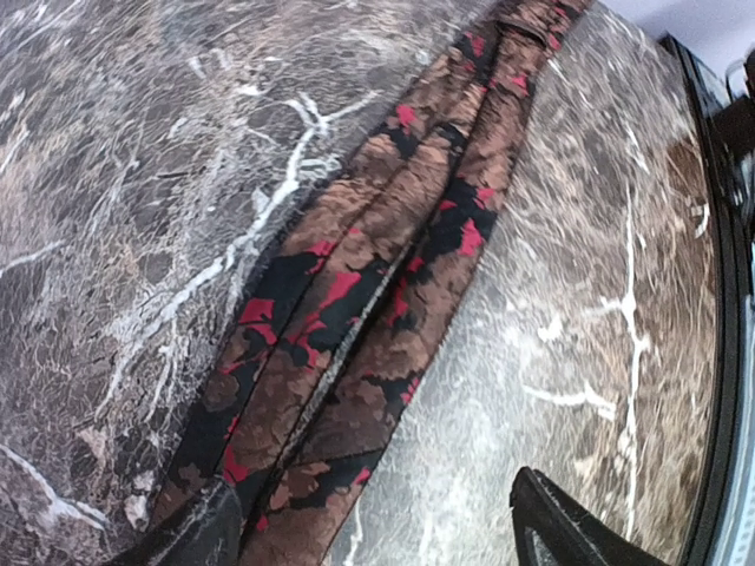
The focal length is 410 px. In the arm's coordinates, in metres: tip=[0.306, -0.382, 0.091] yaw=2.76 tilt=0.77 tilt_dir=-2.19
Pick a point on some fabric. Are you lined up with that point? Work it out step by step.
Fabric: pixel (415, 201)
Where the gripper would land, going straight down: (341, 468)
Offset right in the picture ≈ 0.037 m
Offset up in the picture ≈ 0.126 m
Picture right, in the arm's axes = (cos(yaw), sin(yaw)) = (cos(2.76), sin(2.76)) = (-0.928, 0.372)
Picture up, in the arm's axes = (-sin(yaw), cos(yaw)) = (-0.372, -0.928)
Move = offset right × picture right + offset up × picture up = 0.037 × (-0.928, 0.372) + 0.126 × (-0.372, -0.928) = (-0.081, -0.103) m
New position = tip + move = (0.306, -0.382) + (-0.081, -0.103) = (0.225, -0.485) m
Distance to move = √((-0.081)² + (-0.103)²) = 0.131 m
Lined up (within 0.02 m)? 0.131 ≥ 0.02, so no
